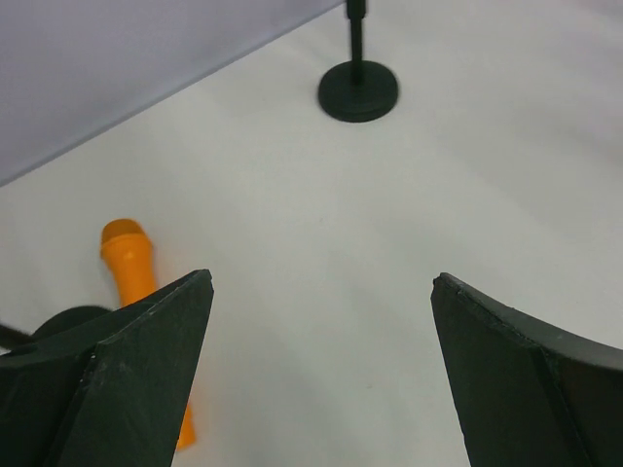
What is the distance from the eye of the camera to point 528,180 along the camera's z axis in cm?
41.4

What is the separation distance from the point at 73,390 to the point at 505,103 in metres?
0.531

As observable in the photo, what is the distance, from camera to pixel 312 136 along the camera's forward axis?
0.484 m

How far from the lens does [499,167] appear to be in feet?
1.399

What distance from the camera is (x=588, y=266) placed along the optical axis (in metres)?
0.357

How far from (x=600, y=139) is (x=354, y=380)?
0.388 m

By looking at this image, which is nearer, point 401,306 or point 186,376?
point 186,376

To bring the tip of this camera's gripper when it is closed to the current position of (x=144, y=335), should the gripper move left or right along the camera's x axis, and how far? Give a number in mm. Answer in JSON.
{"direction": "left", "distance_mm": 44}

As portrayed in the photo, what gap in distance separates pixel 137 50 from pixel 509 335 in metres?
0.594

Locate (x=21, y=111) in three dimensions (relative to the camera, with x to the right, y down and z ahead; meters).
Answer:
(-0.382, -0.159, 0.487)

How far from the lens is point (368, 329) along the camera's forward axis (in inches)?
13.82

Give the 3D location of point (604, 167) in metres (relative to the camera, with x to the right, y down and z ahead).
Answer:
(0.315, -0.072, 0.410)

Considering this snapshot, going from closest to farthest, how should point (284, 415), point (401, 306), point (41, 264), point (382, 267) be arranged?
point (284, 415)
point (401, 306)
point (382, 267)
point (41, 264)

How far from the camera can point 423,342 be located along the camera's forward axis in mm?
339

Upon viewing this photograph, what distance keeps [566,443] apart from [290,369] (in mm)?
293

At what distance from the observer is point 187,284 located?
0.127 m

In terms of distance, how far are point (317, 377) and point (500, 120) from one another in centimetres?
37.0

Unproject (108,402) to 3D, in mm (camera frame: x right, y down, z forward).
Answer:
(-44, 36, 80)

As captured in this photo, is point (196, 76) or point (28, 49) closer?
point (28, 49)

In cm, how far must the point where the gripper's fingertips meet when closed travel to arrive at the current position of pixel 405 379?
21.9

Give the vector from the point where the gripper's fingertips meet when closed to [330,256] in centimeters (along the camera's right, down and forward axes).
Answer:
(1.4, 0.4, 24.5)

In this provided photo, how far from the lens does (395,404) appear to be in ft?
1.039

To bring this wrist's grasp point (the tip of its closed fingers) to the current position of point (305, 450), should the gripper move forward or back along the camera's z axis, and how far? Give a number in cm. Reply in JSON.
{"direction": "forward", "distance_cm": 15.7}

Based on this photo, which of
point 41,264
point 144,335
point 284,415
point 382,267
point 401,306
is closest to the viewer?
point 144,335

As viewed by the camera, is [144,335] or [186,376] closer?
[144,335]

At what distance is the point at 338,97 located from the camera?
49.3 cm

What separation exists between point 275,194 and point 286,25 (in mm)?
354
